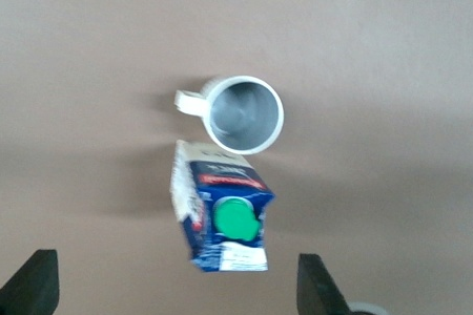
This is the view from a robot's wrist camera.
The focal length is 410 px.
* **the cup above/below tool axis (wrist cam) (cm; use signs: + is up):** +4.7
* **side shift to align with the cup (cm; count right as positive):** +5.4
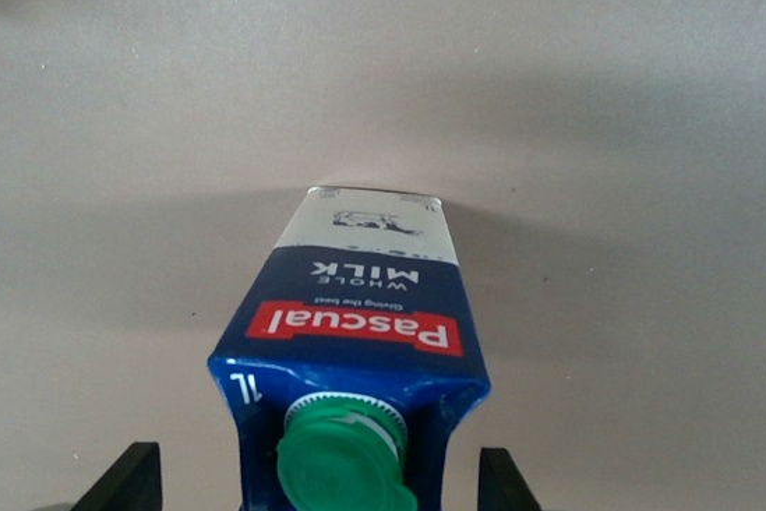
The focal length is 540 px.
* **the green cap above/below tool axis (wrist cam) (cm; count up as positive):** +2.7
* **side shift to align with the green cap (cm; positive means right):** +0.8
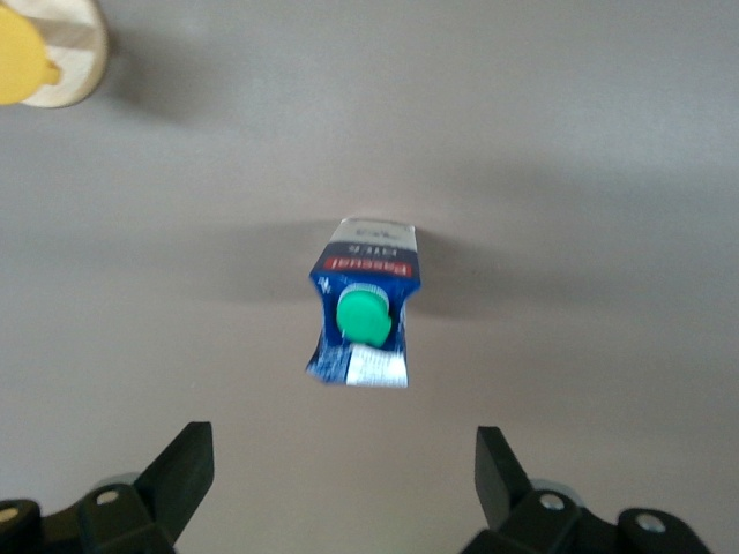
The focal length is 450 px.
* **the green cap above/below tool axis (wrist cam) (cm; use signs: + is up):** +3.1
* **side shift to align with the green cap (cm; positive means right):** +0.4
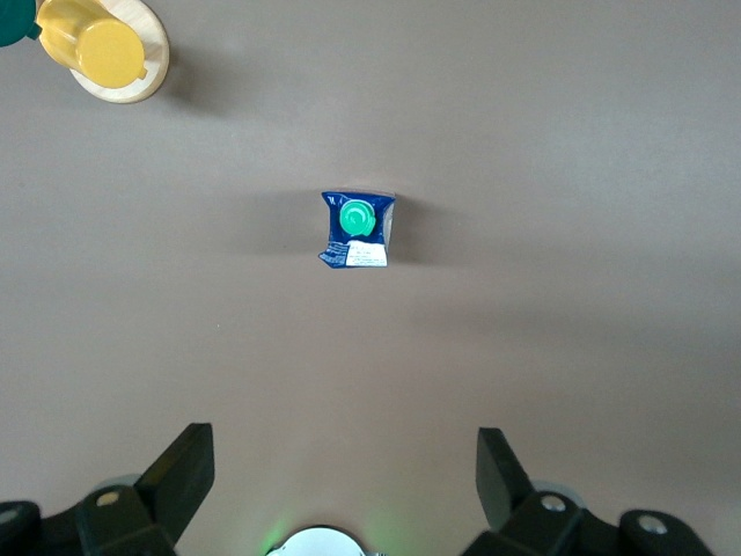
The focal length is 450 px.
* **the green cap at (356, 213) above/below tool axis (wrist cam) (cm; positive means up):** +10.4
